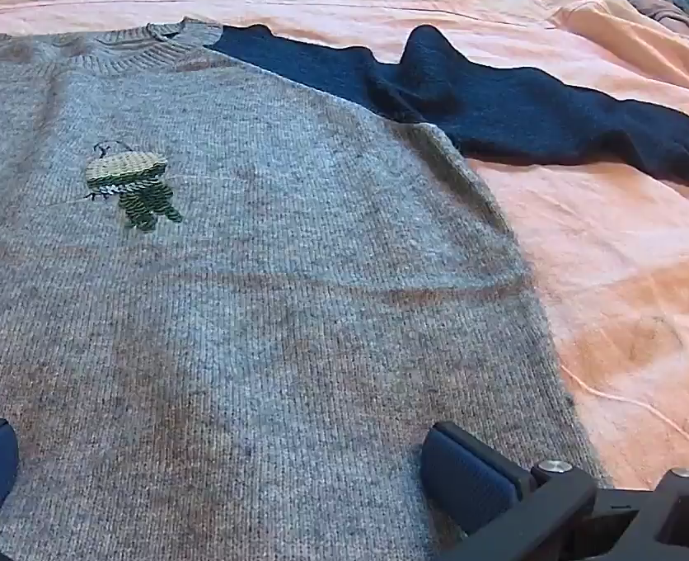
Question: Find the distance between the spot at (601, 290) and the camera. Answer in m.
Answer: 0.203 metres

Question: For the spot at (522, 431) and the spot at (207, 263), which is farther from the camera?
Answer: The spot at (207, 263)

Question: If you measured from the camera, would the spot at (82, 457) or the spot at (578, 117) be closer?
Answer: The spot at (82, 457)

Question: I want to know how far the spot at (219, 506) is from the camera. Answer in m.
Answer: 0.122 metres

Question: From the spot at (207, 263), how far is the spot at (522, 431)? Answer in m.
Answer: 0.106 metres

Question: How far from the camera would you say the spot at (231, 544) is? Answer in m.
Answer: 0.115 metres

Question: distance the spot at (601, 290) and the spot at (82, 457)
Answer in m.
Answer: 0.173 metres

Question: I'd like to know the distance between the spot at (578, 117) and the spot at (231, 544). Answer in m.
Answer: 0.272 metres

